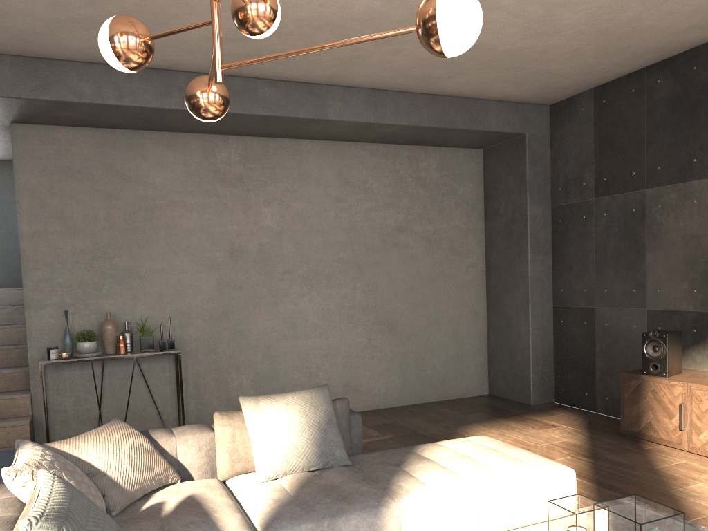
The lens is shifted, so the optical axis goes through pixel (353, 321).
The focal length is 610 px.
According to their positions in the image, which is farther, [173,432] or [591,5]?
[591,5]

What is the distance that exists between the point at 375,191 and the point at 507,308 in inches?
74.1

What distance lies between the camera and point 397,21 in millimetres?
4017

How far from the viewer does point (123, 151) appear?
532cm

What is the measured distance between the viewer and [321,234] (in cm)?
608

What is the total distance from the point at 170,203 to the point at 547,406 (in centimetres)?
419

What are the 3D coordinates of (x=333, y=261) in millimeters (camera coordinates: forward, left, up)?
(6147, 205, 609)

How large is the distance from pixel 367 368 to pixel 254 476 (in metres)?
3.21

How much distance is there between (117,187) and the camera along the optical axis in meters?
5.32

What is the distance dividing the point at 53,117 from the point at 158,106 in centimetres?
90

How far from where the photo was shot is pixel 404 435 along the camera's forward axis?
531 centimetres

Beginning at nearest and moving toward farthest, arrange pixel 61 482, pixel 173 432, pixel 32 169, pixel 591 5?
pixel 61 482
pixel 173 432
pixel 591 5
pixel 32 169

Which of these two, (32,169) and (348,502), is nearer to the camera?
(348,502)

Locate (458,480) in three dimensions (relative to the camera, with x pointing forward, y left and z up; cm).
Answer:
(306, -52, -80)

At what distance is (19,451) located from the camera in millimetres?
2578

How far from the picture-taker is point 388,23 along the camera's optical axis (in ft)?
13.2

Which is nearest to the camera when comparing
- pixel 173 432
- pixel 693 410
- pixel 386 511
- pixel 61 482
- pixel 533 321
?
pixel 61 482

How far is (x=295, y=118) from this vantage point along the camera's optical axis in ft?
17.0

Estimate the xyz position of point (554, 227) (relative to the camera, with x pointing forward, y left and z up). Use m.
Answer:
(6.23, -2.05, 0.96)

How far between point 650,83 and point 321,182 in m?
3.01

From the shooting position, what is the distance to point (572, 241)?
602cm

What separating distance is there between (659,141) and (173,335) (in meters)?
4.50

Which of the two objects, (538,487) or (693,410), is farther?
(693,410)
